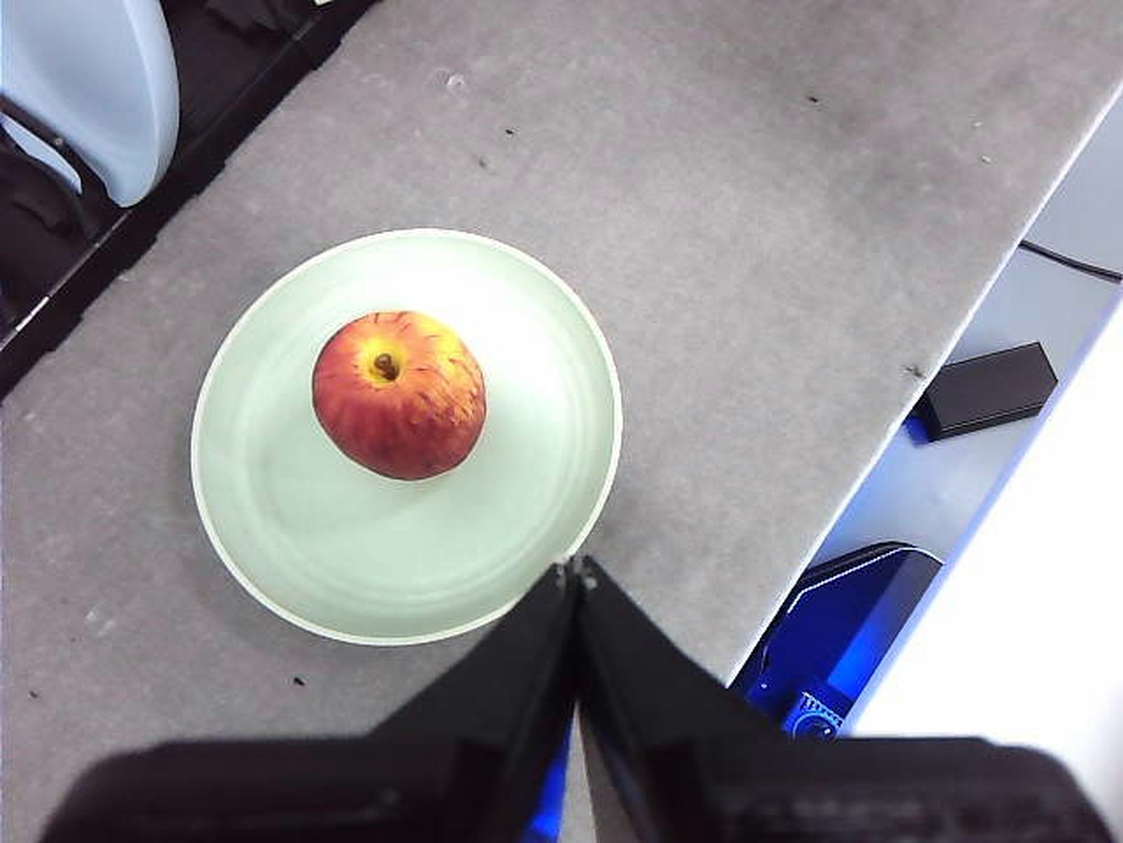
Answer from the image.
(1) Does the width of the red apple at 399,399 exceed 130 mm?
Solution: no
(2) which is nearer, the green plate at 364,557 or the red apple at 399,399
Tell me briefly.
Solution: I'd say the red apple.
(3) The green plate at 364,557 from the red apple at 399,399, distance? A rough figure will do. Tell me briefly.
Solution: I'd say 107 mm.
